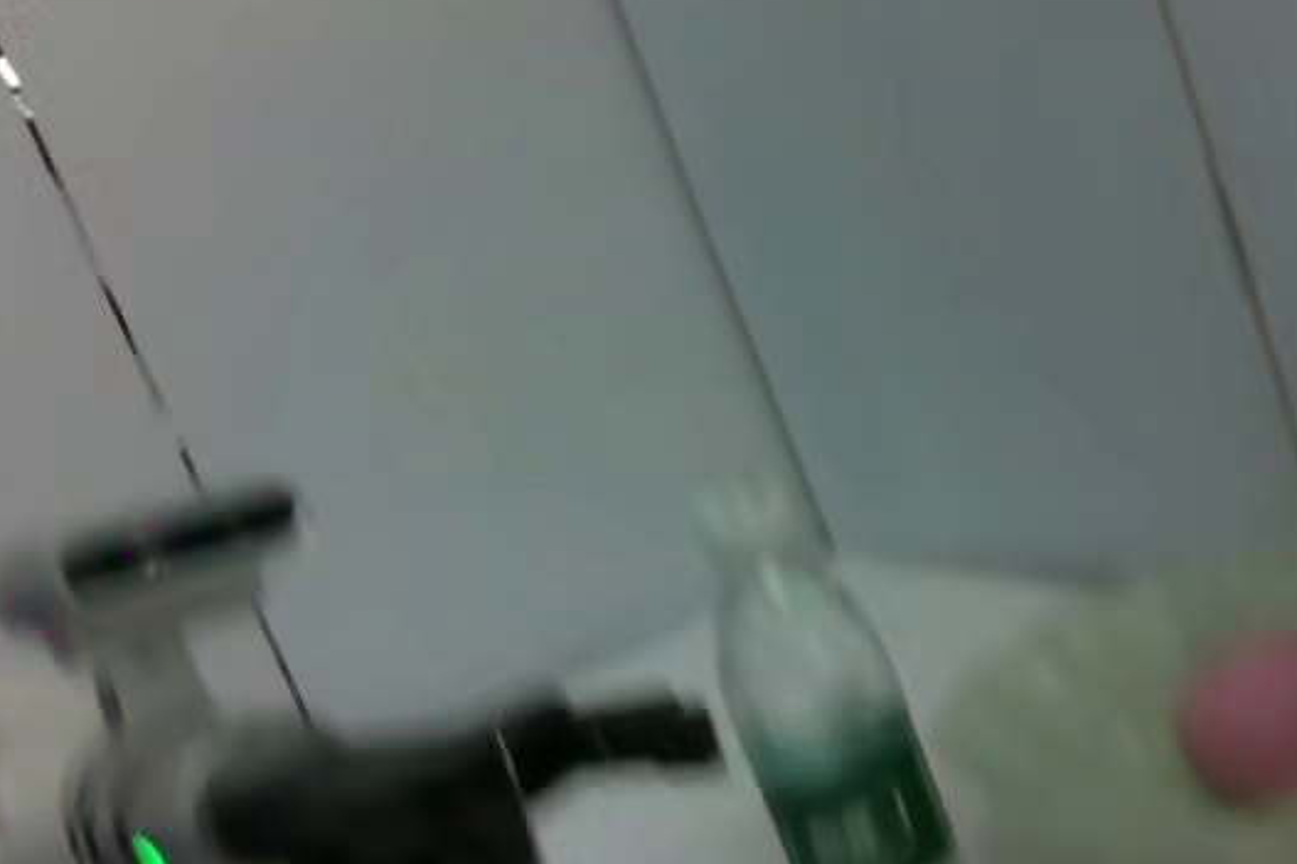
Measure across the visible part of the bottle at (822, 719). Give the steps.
True span ≈ 5.8 cm
Opposite edges: (745, 748), (902, 691)
Span in the image = √((902 − 745)² + (748 − 691)²) = 167 px
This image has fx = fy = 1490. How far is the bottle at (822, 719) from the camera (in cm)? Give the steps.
Distance from the camera = focal length × true span / span in the image = 1490 × 5.8 / 167 = 51.7 cm
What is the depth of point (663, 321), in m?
0.988
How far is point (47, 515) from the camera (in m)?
0.835
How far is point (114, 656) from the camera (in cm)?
52.3
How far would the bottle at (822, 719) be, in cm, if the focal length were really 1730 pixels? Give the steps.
Distance from the camera = focal length × true span / span in the image = 1730 × 5.8 / 167 = 60.1 cm
